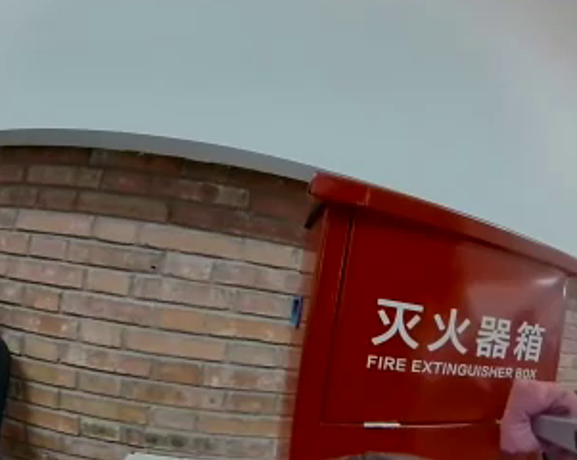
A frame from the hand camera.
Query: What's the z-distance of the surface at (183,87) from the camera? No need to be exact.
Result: It's 59 cm away.
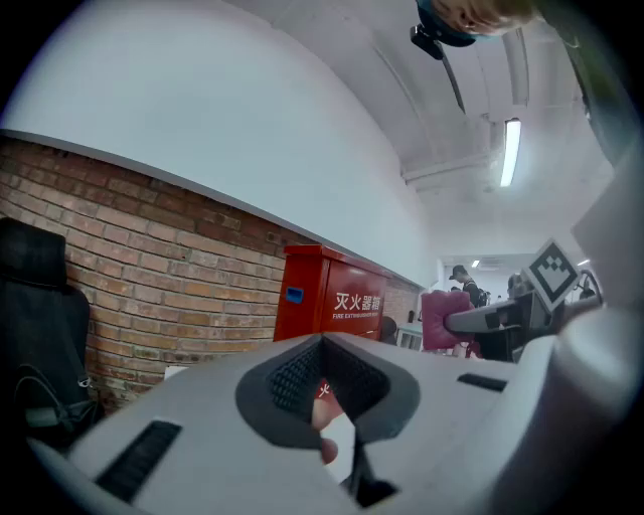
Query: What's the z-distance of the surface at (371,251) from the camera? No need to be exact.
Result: It's 109 cm away.
